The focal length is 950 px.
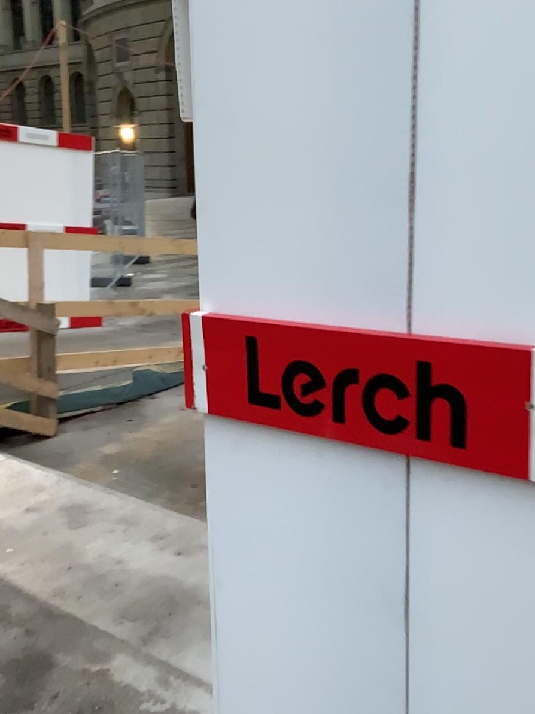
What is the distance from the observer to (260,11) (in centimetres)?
119

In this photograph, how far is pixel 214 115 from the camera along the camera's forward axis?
51.5 inches

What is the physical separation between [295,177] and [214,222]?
164mm

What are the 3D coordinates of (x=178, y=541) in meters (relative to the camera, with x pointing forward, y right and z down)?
(3.25, -0.30, 0.63)

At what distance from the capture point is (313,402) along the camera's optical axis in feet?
4.05

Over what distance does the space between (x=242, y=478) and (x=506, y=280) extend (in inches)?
20.3

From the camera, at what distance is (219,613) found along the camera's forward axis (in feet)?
4.84

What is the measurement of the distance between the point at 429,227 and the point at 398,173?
7 cm

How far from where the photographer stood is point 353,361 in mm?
1166

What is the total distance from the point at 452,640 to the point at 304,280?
48cm

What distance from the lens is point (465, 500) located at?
1128 mm

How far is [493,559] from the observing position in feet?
3.67

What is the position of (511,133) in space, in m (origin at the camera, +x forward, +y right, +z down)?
(1.00, 0.25, -0.23)

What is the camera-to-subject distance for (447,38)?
3.38 ft

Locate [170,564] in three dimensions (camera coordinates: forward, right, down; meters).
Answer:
(3.08, -0.32, 0.67)

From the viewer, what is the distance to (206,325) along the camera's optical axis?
1383mm
